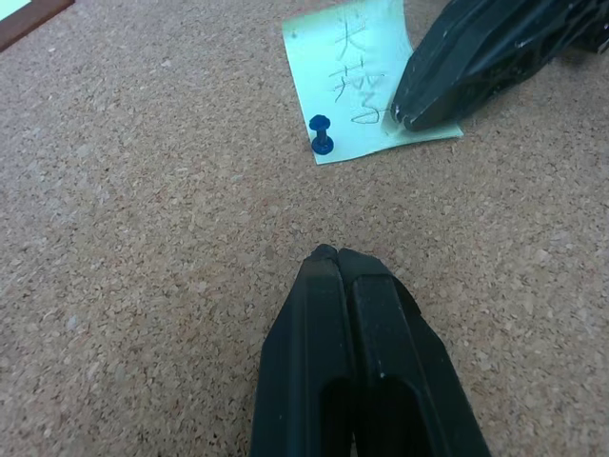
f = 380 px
Taking depth into account, the spot at (37, 156) and the spot at (590, 341) are 18.7 cm apart.
The distance from the camera to the spot at (269, 76) is 15.5 cm.
Seen from the camera, the spot at (208, 184) lies at a depth of 12.7 cm.
Between the spot at (590, 341) and the spot at (37, 156), the object deeper in the scene is the spot at (37, 156).
The z-distance from the camera to the spot at (511, 120) is 13.5 cm.
The image puts the spot at (500, 163) at a depth of 12.5 cm.
